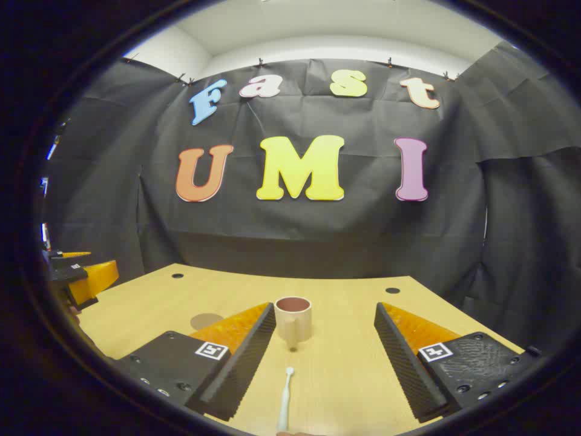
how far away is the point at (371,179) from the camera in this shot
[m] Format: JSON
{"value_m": 0.683}
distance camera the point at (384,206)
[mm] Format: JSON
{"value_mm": 664}
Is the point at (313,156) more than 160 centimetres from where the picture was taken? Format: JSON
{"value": false}
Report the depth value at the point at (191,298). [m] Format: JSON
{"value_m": 0.507}
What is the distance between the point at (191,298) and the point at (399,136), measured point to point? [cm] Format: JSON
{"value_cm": 104.4}
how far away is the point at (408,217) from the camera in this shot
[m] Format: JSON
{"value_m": 0.646}
